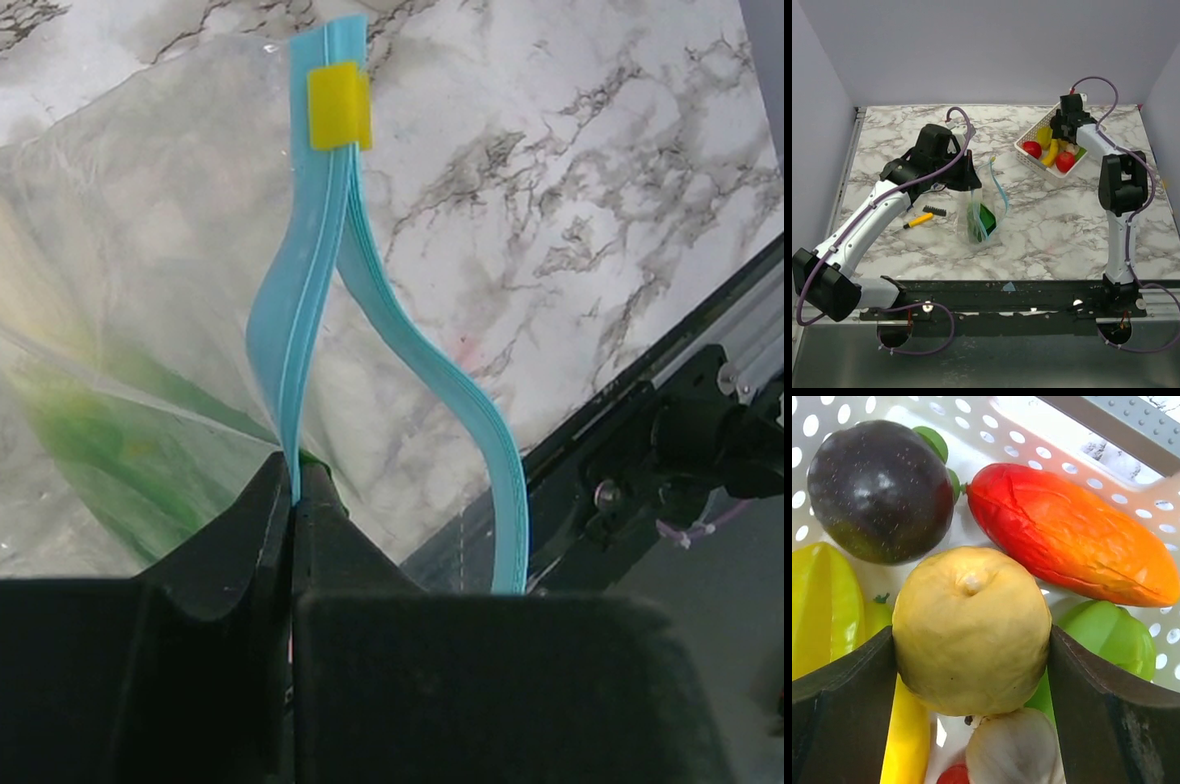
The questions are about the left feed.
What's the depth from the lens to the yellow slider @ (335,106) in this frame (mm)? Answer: 113
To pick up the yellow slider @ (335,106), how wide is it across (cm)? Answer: 1.1
